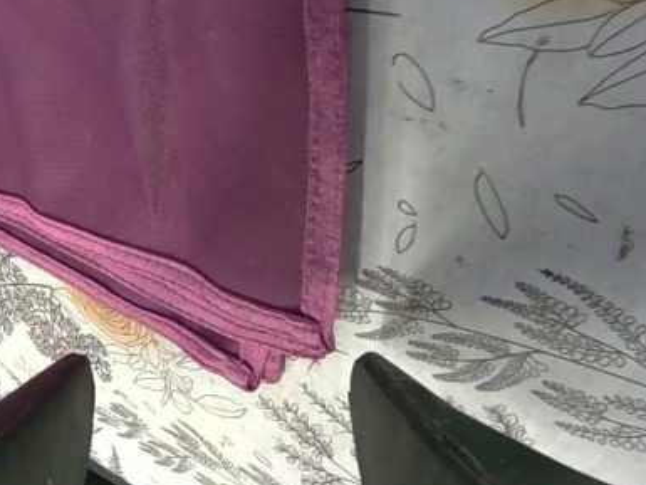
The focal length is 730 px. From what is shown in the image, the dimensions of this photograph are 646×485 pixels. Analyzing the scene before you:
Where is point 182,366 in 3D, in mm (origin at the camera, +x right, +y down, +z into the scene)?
(-43, 37, 213)

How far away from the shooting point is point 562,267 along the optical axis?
12.8 cm

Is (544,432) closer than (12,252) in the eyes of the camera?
Yes

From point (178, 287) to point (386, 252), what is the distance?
2.34 inches

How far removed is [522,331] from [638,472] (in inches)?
1.38

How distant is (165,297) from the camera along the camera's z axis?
186mm

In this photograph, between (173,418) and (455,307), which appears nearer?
(455,307)

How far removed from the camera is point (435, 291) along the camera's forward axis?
145 millimetres

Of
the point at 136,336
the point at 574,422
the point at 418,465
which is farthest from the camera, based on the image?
the point at 136,336

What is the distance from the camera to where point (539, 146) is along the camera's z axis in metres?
0.119

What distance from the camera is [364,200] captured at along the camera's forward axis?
14.3 cm

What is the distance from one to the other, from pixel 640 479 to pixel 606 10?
0.288 feet

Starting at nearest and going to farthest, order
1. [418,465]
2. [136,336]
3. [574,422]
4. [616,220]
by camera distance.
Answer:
[418,465] < [616,220] < [574,422] < [136,336]

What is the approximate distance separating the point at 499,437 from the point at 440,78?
0.057m

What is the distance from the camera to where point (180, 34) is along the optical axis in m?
0.139

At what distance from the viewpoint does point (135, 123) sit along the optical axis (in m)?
0.159

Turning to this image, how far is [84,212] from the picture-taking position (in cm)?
18.9

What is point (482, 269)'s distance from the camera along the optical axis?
137 millimetres

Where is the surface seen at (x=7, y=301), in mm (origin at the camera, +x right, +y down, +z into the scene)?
(-119, 22, 259)

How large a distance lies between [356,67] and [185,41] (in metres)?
0.035

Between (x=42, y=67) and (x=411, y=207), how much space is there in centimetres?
9.5

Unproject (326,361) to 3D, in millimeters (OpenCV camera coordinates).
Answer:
(0, 29, 175)
